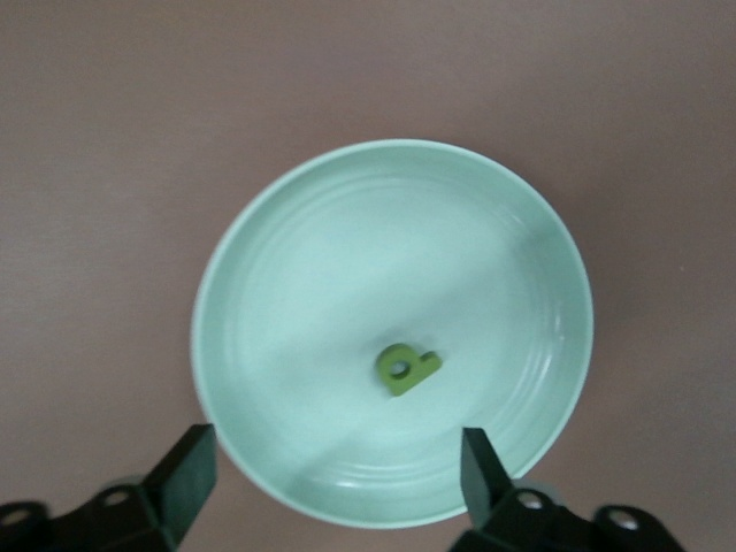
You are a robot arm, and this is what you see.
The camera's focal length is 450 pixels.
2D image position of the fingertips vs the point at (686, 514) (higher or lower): Higher
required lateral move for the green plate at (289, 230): Left
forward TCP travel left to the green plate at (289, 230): 6.2 centimetres
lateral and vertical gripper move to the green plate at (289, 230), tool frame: Left: 2.8 centimetres; up: 7.6 centimetres
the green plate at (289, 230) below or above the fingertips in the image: Above
